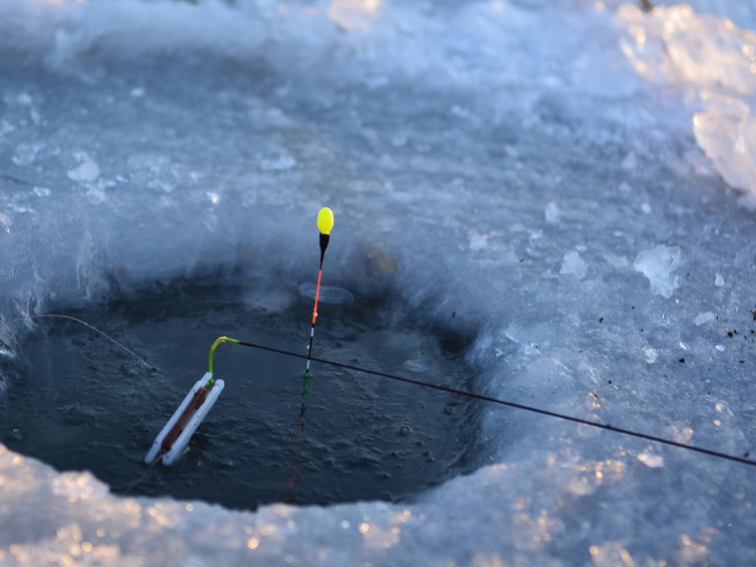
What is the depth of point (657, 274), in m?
2.67
